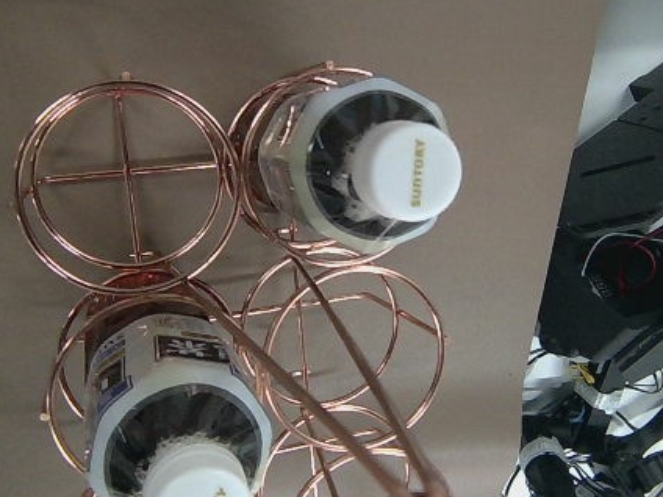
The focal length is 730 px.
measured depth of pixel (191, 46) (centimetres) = 38.9
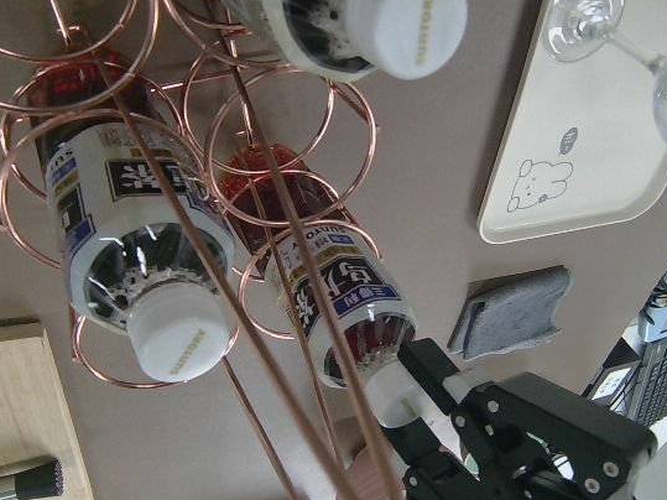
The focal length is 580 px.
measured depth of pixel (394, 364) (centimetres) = 30.1
